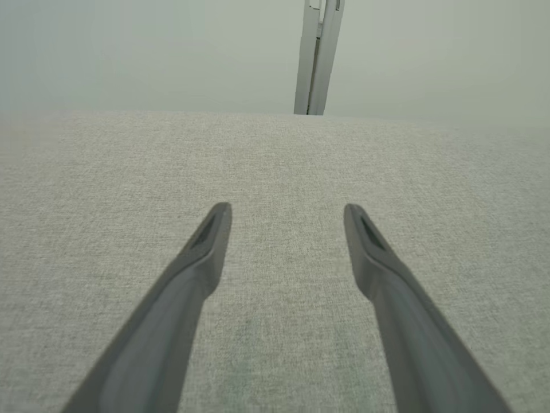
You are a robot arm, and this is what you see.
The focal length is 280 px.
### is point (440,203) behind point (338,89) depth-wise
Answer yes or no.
No.

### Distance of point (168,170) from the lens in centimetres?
I'd estimate 24.2 centimetres.

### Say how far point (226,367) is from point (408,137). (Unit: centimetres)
Best guess: 31.5 centimetres.

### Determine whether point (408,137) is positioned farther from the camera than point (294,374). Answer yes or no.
Yes.

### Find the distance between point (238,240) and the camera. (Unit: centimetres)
I'd estimate 18.9 centimetres.

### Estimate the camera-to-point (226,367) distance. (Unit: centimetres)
The depth is 13.4 centimetres.

